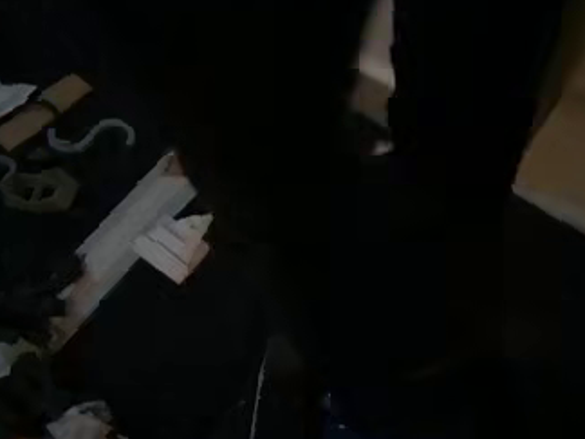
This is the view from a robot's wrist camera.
Measured from the camera, the closer of point <37, 430> and point <24, 165> is point <37, 430>.
Along the camera's viewing axis, point <38, 423> is 62 centimetres out.
In camera coordinates, point <78, 53> has a depth of 83 centimetres.
Between point <11, 414> and point <4, 224>, the greater distance from the camera belongs to point <4, 224>.
